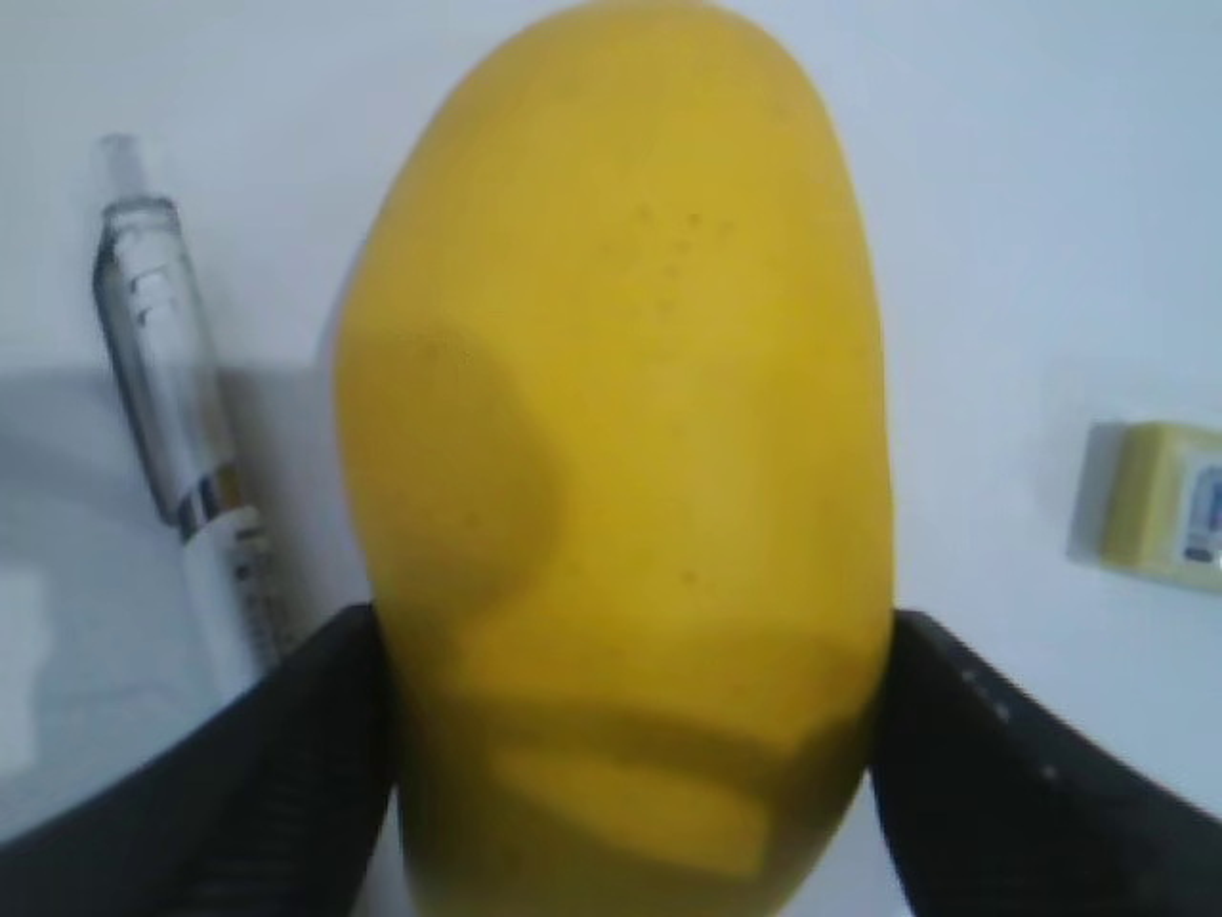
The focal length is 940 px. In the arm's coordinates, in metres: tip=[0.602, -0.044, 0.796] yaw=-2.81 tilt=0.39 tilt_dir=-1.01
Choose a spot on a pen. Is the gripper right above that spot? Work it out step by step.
Pen: pixel (146, 291)
Where the gripper would land: (628, 671)
Offset right in the image ≈ -0.069 m
Offset up in the image ≈ 0.050 m
Image right, in the arm's axes = (cos(yaw), sin(yaw)) = (cos(-2.81), sin(-2.81)) = (-0.946, -0.326)
Image up, in the arm's axes = (-sin(yaw), cos(yaw)) = (0.326, -0.946)
Move = offset right * image right + offset up * image up = -0.069 * (-0.946, -0.326) + 0.050 * (0.326, -0.946) = (0.082, -0.025) m
New position = tip + move = (0.602, -0.044) + (0.082, -0.025) = (0.684, -0.069) m
Distance to move = sqrt(0.082^2 + (-0.025)^2) = 0.086 m
Lined up (within 0.02 m)? 0.086 >= 0.02, so no
